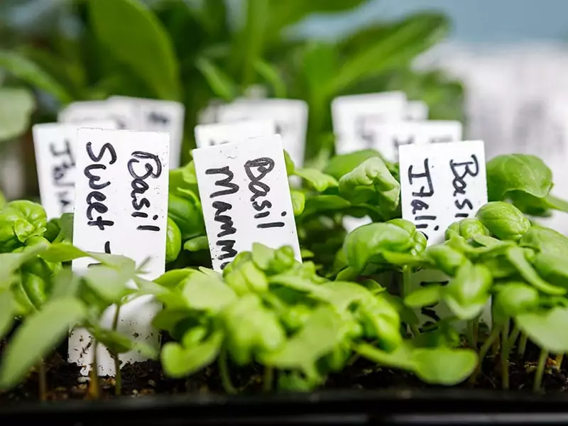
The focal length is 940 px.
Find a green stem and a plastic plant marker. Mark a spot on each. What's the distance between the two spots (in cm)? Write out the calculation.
Green stem: pixel (116, 356), depth ≈ 23.9 cm
Plastic plant marker: pixel (122, 225), depth ≈ 25.8 cm
Offset in the image plane ≈ 3.3 cm
Depth offset = 25.8 − 23.9 = 1.9 cm
Distance = √(offset in the image plane² + depth offset²) = √(3.3² + 1.9²) = 3.8 cm
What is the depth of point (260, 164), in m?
0.258
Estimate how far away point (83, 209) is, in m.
0.256
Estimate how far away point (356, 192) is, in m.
0.260
